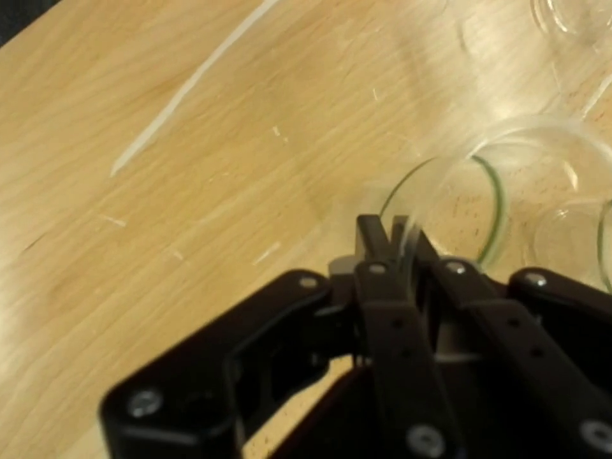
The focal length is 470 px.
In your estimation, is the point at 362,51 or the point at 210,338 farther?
the point at 362,51

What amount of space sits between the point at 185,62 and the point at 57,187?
8.9cm

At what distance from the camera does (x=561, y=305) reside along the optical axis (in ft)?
0.366

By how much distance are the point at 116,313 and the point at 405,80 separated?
0.195 meters

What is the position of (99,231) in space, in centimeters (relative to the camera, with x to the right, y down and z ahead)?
(-10.3, 0.1, 23.5)

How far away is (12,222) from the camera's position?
0.752 ft

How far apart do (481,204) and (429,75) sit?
0.077 m

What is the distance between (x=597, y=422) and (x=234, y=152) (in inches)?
8.03

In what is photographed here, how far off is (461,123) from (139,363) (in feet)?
0.702

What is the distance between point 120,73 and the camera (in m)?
0.235

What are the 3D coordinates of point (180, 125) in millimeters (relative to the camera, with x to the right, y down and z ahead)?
(-64, -53, 239)

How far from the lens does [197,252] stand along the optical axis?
0.242 m

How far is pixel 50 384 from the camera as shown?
0.233 metres

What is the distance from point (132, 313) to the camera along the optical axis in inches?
9.37

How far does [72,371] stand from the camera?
0.769 feet

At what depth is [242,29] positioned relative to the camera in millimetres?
243

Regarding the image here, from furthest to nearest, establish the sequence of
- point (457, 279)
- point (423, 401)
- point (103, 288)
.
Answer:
point (103, 288) > point (457, 279) > point (423, 401)

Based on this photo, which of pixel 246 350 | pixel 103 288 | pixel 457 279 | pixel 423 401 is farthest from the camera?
pixel 103 288

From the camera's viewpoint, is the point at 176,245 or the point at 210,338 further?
the point at 176,245

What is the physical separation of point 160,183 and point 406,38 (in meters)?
0.153

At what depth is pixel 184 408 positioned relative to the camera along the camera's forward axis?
80mm

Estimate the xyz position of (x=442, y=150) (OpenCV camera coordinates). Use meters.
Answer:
(0.076, -0.044, 0.259)

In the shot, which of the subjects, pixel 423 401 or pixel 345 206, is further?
pixel 345 206
